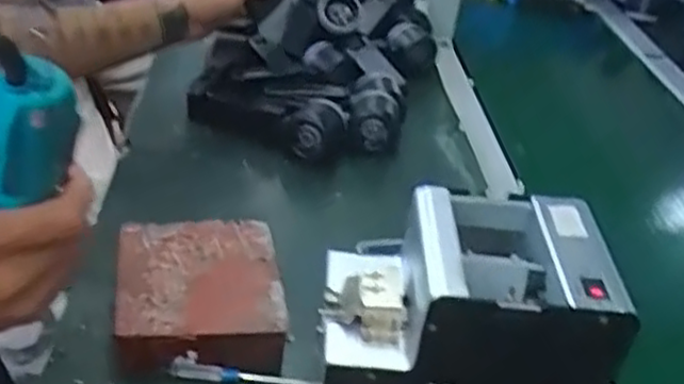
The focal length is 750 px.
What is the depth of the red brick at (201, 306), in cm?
62.5
